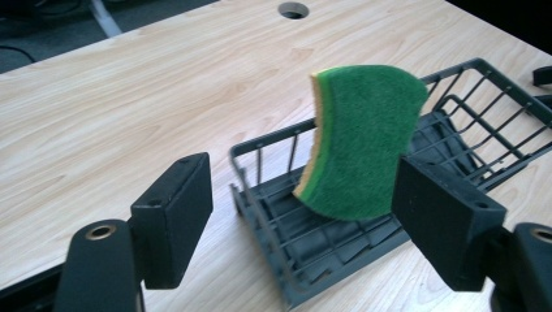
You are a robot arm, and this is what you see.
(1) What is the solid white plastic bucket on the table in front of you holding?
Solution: There is no solid white bucket in view; the container on the table is a dark wire basket.
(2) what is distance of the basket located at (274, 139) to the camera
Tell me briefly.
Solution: The basket located at (274, 139) sits 18.3 cm from the camera.
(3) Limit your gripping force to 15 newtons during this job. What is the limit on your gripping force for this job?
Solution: Your gripping force is limited to 15 newtons.
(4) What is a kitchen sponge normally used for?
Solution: It is normally used for scrubbing and washing dishes or wiping surfaces.
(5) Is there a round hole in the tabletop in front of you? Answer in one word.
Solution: Yes
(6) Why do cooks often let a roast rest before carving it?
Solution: Resting lets the meat hold on to more of its juices when it is cut.
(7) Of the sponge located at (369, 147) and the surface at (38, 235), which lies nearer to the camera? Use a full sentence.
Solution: Out of the sponge located at (369, 147) and the surface at (38, 235), closest to the camera is the sponge located at (369, 147).
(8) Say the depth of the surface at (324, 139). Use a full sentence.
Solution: Looking through the camera, the surface at (324, 139) is about 17.3 cm away.
